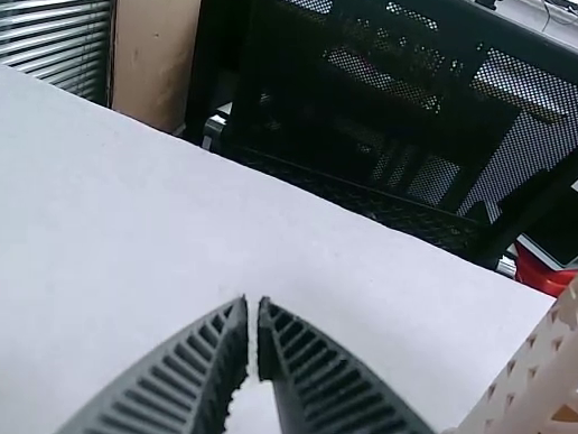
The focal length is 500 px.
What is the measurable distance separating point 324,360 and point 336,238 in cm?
27.1

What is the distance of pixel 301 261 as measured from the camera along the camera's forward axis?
33.8cm

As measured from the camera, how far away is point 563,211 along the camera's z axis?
1.374m

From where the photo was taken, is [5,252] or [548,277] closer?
[5,252]

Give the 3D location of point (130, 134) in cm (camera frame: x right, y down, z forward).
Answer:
(-12.3, -6.4, 38.9)

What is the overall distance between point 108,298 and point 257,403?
0.091m

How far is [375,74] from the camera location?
55.7cm

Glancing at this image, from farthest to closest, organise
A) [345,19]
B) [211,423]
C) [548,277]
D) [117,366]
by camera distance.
[548,277] > [345,19] > [117,366] > [211,423]

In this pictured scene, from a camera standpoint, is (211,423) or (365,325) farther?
(365,325)

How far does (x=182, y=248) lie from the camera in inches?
12.06

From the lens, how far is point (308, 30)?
0.559 meters

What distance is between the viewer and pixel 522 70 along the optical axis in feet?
1.665

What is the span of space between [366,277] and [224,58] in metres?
1.104

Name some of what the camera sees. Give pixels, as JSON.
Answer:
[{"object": "black mesh rack", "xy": [413, 107]}]

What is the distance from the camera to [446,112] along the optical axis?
568mm

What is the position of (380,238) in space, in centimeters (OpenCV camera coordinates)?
(7.2, 1.7, 39.9)

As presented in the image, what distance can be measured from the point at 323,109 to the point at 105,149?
0.313 metres

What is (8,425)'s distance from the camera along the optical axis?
190 mm
